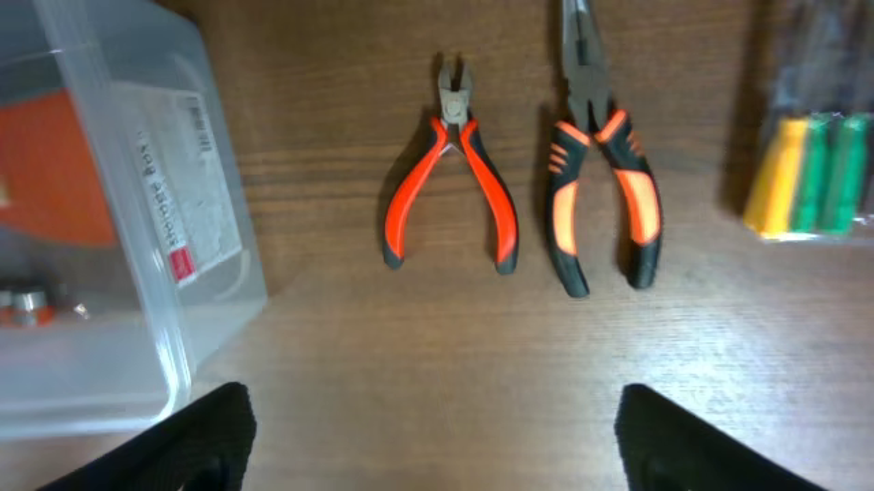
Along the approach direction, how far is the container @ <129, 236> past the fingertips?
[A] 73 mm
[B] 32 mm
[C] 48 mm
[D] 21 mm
A
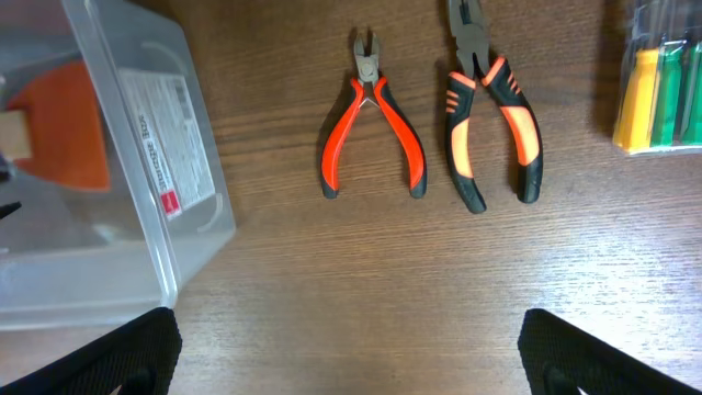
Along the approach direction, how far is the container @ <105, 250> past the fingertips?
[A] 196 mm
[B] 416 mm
A
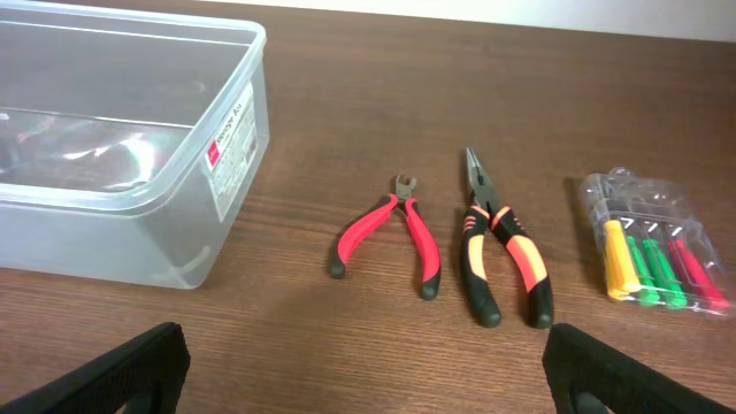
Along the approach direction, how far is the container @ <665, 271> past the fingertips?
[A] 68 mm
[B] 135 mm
B
